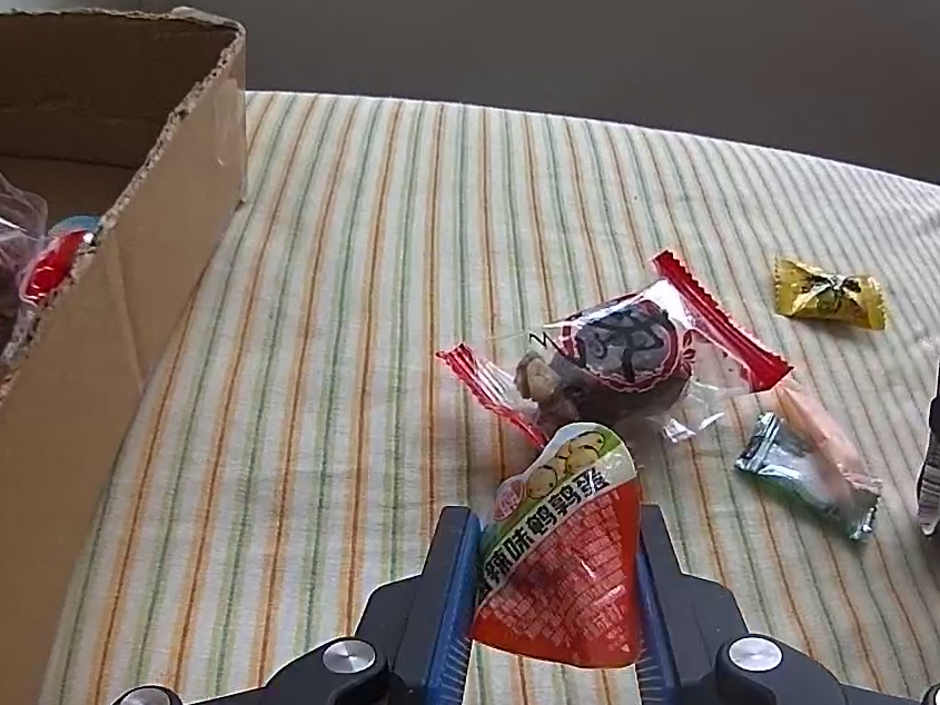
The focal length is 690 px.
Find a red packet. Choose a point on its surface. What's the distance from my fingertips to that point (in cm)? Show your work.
Where the fingertips would meet: at (550, 530), depth ≈ 13.1 cm
Red packet: at (557, 557), depth ≈ 10.1 cm
Forward = object depth - fingertip depth = 10.1 - 13.1 = -3.0 cm
Right of the fingertips ≈ 0.1 cm
Down from the fingertips ≈ -0.3 cm
Total distance = sqrt(forward^2 + right^2 + down^2) = sqrt((-3.0)^2 + 0.1^2 + (-0.3)^2) = 3.0 cm
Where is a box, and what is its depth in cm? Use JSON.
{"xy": [42, 335], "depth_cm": 9.7}
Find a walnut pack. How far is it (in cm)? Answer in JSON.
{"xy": [621, 361], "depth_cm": 17.7}
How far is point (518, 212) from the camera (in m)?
0.250
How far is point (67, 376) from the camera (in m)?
0.111
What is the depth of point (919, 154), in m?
0.870
